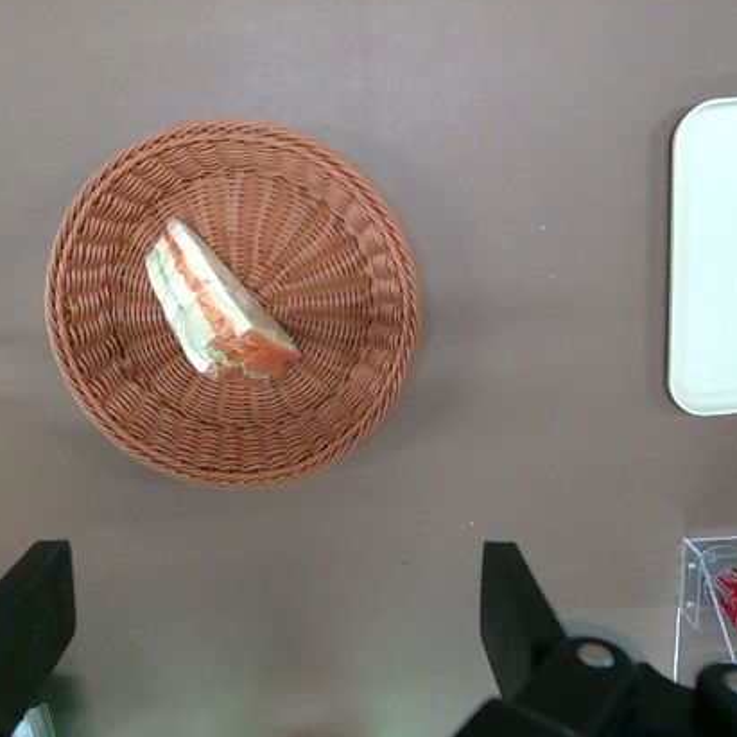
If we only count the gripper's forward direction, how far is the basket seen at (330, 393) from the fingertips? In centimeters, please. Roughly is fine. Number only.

43

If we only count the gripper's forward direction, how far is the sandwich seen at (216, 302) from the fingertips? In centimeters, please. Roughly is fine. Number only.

34

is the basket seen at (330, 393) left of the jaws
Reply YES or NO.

NO

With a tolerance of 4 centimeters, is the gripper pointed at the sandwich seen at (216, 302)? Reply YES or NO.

NO

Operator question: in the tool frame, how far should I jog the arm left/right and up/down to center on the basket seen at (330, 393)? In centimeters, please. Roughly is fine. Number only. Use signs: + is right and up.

1, -7

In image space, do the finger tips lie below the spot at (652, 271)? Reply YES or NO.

YES

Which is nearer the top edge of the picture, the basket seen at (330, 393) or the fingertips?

the basket seen at (330, 393)

